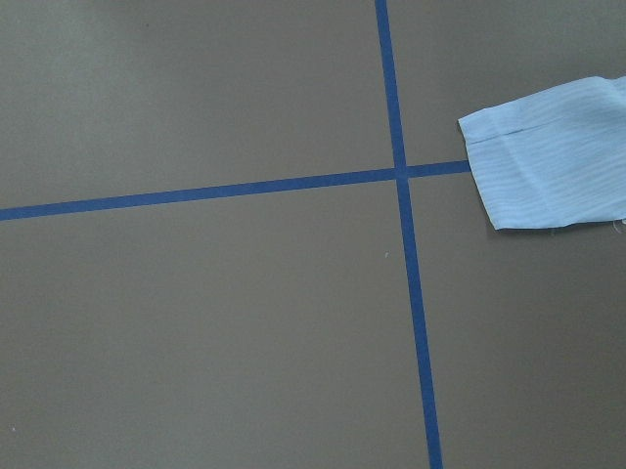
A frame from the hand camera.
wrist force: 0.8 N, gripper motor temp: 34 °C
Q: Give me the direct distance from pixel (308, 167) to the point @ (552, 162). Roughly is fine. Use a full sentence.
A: The distance of pixel (308, 167) from the point @ (552, 162) is about 20 centimetres.
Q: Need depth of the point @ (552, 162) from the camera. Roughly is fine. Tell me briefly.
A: The point @ (552, 162) sits 37 centimetres from the camera.
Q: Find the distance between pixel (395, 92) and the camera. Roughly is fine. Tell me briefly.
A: Looking through the camera, pixel (395, 92) is about 39 centimetres away.
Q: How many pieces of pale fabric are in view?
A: Just one
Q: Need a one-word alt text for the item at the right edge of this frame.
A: Cloth
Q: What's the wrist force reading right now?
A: The wrist force reads 0.8 N.
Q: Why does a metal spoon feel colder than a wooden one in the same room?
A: Metal conducts heat away from your hand faster than wood does.
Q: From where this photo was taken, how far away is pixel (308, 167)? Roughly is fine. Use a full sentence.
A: The estimated depth of pixel (308, 167) from the camera is 38 centimetres.
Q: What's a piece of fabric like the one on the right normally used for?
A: Wiping or covering things
